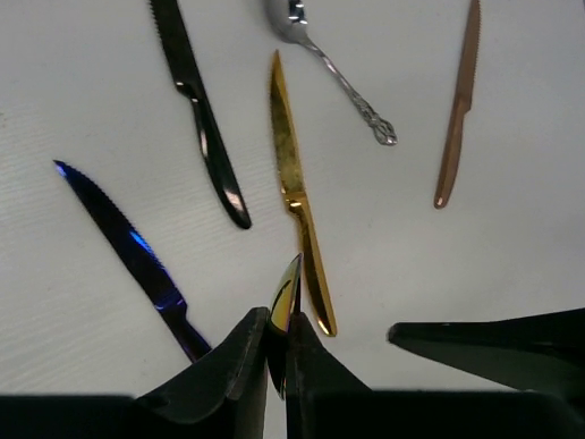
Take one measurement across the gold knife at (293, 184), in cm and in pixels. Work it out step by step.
Physical size ≈ 19.5 cm
Edge pixels: (270, 73), (324, 333)
Apparent size = √((324 − 270)² + (333 − 73)²) = 266 px
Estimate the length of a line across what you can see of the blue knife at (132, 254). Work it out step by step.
Physical size ≈ 1.9 cm
Edge pixels: (122, 262), (147, 244)
Apparent size = √((147 − 122)² + (262 − 244)²) = 31 px
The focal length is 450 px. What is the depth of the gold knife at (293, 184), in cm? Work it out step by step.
Depth = focal length × physical size ÷ apparent size = 450 × 19.5 ÷ 266 = 33.0 cm
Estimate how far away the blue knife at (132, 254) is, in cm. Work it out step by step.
Depth = focal length × physical size ÷ apparent size = 450 × 1.9 ÷ 31 = 27.6 cm
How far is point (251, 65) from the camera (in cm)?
31.1
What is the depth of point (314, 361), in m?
0.097
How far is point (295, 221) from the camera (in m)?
0.329
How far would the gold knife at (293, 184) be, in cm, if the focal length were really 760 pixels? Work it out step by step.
Depth = focal length × physical size ÷ apparent size = 760 × 19.5 ÷ 266 = 55.7 cm
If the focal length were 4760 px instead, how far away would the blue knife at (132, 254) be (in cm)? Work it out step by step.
Depth = focal length × physical size ÷ apparent size = 4760 × 1.9 ÷ 31 = 291.7 cm
